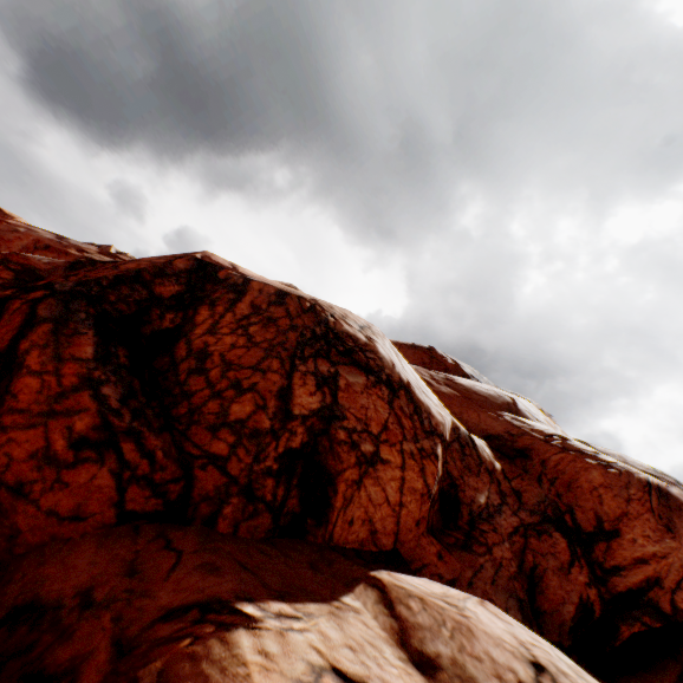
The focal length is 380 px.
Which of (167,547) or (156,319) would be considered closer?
(167,547)

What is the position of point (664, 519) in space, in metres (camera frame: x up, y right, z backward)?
(-6.18, 11.14, -13.34)

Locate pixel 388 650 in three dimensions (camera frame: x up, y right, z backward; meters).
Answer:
(-4.77, 0.71, -5.75)

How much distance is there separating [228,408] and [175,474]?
5.26ft

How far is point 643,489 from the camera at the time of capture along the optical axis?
44.1ft

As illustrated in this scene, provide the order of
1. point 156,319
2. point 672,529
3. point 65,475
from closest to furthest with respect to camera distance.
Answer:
point 65,475, point 156,319, point 672,529

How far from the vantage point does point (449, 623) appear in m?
6.53

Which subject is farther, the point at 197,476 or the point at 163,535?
the point at 197,476

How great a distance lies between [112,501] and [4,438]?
236 cm

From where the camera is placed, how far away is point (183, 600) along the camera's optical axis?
512 centimetres

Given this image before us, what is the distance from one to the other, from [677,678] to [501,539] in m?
7.22

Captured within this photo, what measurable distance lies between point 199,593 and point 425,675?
3591 millimetres

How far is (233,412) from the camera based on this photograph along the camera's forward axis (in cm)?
777

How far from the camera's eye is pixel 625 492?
13.3m

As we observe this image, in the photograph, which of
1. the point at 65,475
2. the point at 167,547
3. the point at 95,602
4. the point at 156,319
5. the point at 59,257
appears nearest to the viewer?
the point at 95,602

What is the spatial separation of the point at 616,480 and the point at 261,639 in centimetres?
1386

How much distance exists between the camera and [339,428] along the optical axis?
28.4 feet

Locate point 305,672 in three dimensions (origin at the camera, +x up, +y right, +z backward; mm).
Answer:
(-4050, -445, -4512)

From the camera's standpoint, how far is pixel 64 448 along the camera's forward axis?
6700 millimetres

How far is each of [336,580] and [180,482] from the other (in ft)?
11.3

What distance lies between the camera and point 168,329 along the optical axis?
9219 millimetres

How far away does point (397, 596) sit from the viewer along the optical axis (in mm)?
6928

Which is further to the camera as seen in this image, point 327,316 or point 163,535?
point 327,316
